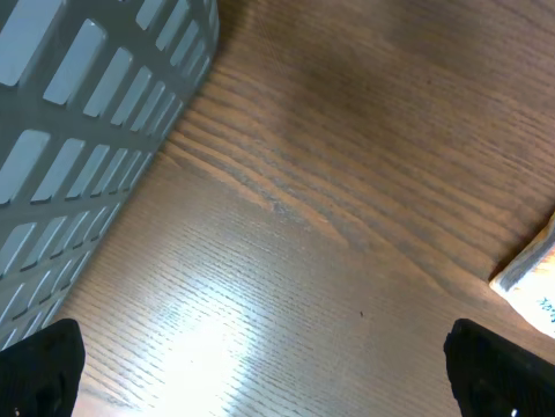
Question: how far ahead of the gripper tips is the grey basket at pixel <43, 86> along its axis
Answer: About 1.4in, forward only.

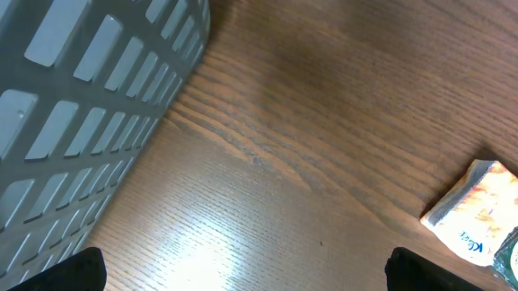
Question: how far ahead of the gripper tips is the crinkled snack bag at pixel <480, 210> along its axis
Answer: About 4.8in, forward only.

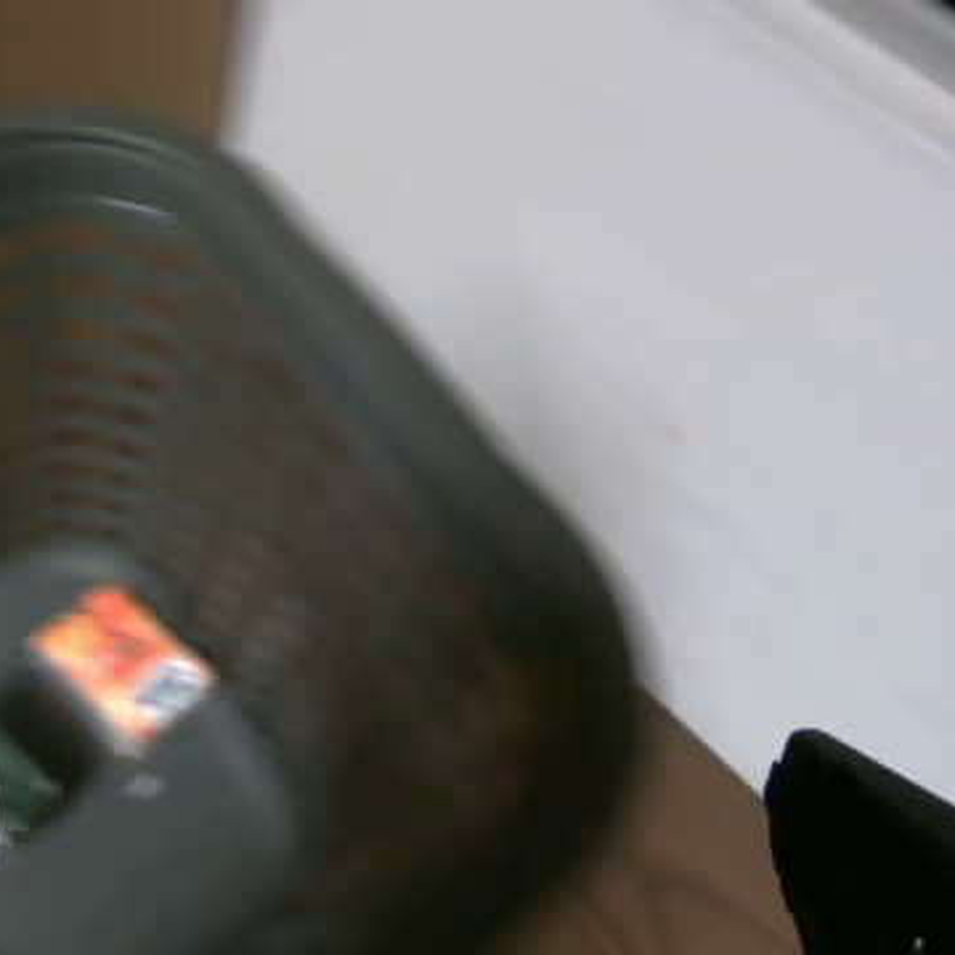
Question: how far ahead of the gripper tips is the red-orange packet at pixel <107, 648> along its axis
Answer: About 10.8in, forward only.

